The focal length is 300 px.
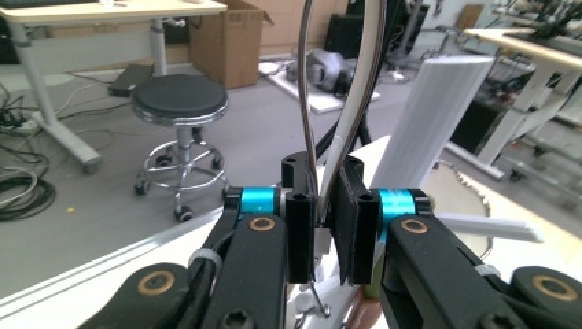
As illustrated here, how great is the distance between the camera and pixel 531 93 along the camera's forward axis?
1.553m

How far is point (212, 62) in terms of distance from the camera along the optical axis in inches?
82.73

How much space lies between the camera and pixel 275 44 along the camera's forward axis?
9.202ft

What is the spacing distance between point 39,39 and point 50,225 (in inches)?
32.96

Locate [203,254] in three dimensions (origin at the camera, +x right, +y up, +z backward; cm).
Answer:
(-1.9, -2.0, -6.6)

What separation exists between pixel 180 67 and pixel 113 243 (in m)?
1.631

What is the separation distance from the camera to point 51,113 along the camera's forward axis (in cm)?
133.2

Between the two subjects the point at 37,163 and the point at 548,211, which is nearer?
the point at 37,163

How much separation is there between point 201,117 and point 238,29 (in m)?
1.203

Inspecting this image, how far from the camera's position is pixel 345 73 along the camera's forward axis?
2.188 meters

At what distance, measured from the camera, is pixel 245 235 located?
0.067 metres

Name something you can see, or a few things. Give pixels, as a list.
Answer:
- tool handle (356, 103)

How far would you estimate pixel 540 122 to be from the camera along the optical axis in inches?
74.77

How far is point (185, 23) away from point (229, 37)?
0.483 m

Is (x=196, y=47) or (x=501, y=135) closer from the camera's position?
(x=501, y=135)

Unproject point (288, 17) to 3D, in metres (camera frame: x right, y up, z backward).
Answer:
(-0.021, 1.362, -2.739)

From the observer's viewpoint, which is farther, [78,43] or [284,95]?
[284,95]

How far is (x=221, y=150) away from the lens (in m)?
1.519
